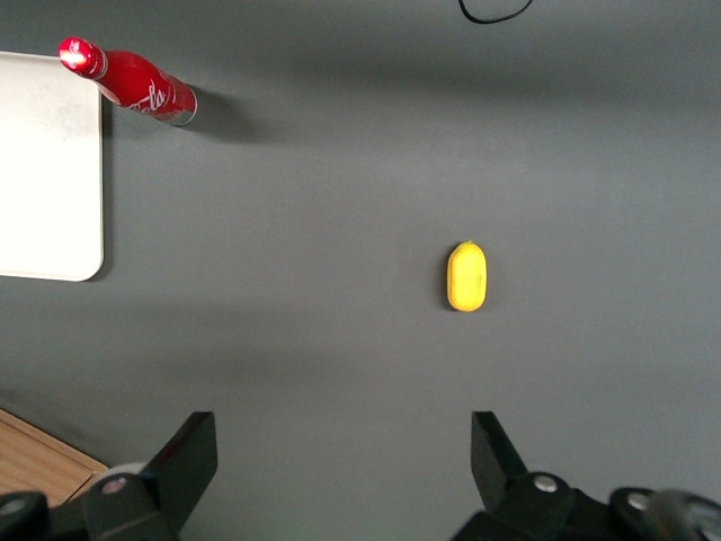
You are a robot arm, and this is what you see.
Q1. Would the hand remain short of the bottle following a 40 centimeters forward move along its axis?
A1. No

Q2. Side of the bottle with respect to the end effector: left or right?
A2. Left

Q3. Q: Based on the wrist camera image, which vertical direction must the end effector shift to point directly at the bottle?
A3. Up

